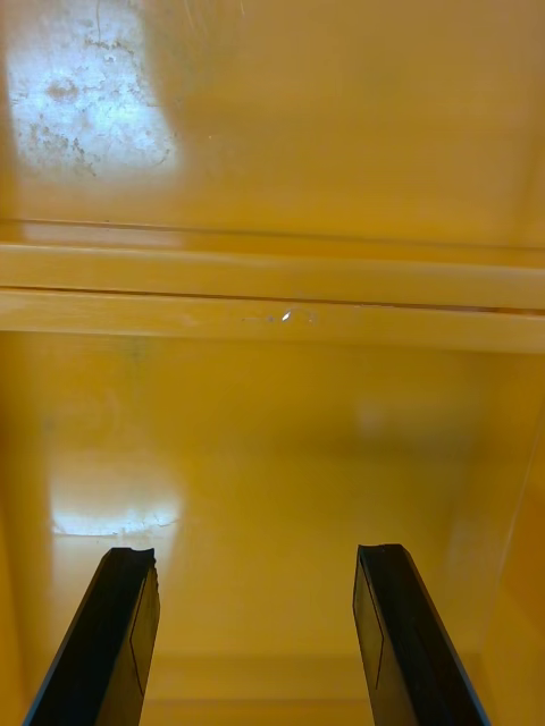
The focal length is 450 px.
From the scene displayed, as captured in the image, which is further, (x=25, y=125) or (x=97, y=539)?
(x=97, y=539)

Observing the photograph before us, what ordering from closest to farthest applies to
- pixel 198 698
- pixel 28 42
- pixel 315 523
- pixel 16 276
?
pixel 16 276
pixel 28 42
pixel 315 523
pixel 198 698

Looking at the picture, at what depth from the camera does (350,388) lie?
23.7 centimetres

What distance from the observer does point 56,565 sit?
26.2 centimetres

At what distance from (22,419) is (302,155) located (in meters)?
0.194

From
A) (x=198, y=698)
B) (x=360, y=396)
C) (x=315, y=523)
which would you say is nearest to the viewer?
(x=360, y=396)

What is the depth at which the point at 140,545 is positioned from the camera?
26.0cm

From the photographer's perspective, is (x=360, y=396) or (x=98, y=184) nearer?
(x=98, y=184)

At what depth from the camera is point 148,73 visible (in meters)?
0.190

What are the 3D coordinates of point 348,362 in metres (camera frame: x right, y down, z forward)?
(0.045, 0.005, 0.233)

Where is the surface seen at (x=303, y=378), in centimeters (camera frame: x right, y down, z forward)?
(2.2, 1.4, 23.4)

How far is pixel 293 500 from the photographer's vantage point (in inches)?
10.08

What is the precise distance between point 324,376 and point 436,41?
159 mm

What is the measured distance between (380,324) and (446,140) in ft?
0.347

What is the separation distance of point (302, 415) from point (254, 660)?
0.584 feet

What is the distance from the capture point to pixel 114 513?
253mm

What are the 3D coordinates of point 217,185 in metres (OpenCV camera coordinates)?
(-0.020, -0.077, 0.204)

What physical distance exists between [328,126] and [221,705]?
358 millimetres

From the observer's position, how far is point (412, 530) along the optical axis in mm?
266

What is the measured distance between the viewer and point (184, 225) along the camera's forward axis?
209 mm

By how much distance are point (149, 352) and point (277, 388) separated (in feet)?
0.225

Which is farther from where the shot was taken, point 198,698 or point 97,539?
point 198,698

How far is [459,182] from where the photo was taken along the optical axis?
0.685ft
